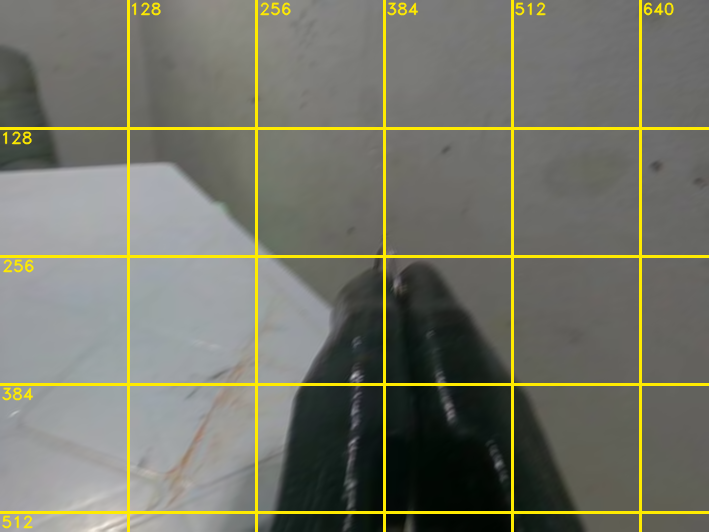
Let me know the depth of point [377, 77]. 66cm.
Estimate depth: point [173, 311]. 39cm.
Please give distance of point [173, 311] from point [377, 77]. 46cm.
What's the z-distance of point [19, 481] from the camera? 23cm.
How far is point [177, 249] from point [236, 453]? 31cm.
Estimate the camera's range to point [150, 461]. 24cm.
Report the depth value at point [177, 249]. 51cm.
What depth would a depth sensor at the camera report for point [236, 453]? 25cm.
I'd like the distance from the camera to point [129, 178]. 83cm.
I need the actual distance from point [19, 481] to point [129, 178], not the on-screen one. 69cm.
